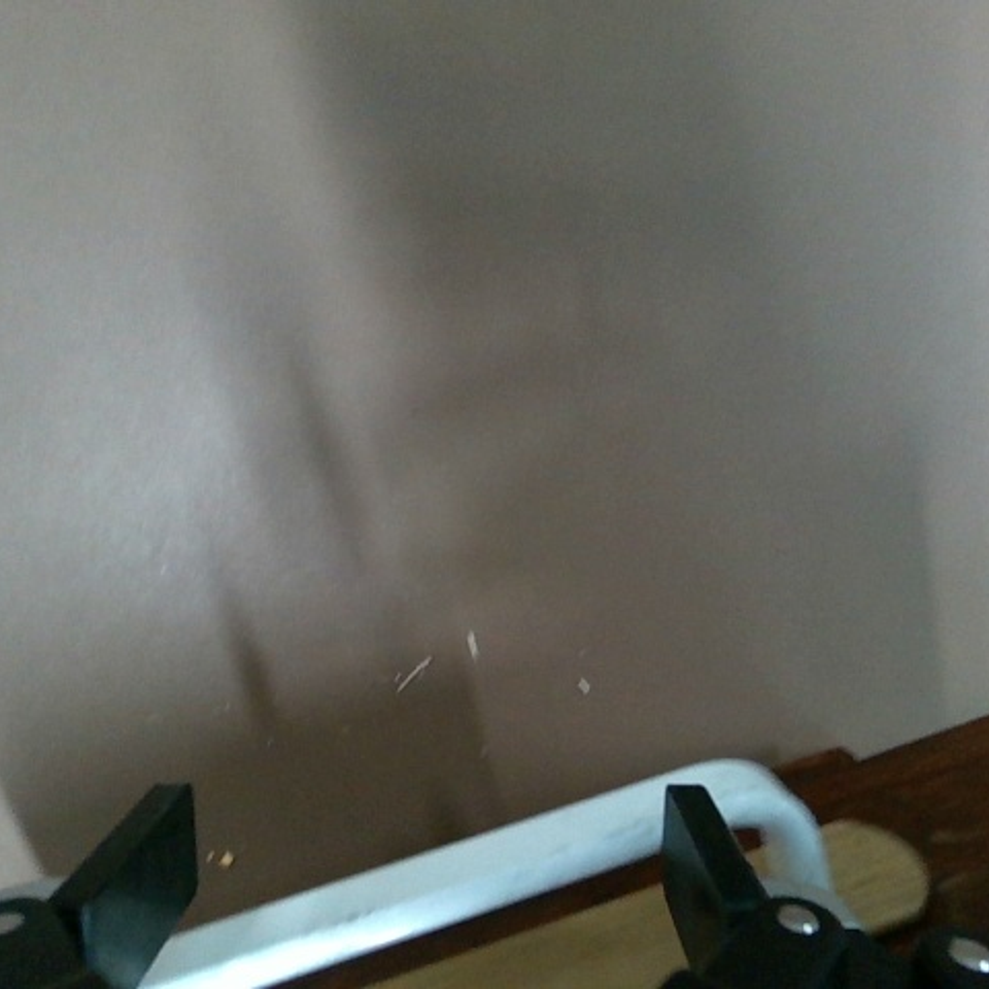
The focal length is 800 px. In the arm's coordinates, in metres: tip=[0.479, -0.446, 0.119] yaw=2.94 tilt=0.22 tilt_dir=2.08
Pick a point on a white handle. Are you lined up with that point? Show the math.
White handle: at (495, 876)
Spot straight below the gripper: (399, 589)
Gap right in the picture ≈ 0.012 m
Gap up in the picture ≈ -0.012 m
Picture right, in the arm's axes = (cos(yaw), sin(yaw)) = (cos(2.94), sin(2.94)) = (-0.980, 0.200)
Picture up, in the arm's axes = (-sin(yaw), cos(yaw)) = (-0.200, -0.980)
Move = gap right × picture right + gap up × picture up = 0.012 × (-0.980, 0.200) + (-0.012) × (-0.200, -0.980) = (-0.009, 0.014) m
New position = tip + move = (0.479, -0.446) + (-0.009, 0.014) = (0.470, -0.432) m
Distance to move = √((-0.009)² + 0.014²) = 0.017 m
Lined up (within 0.02 m)? 0.017 < 0.02, so yes
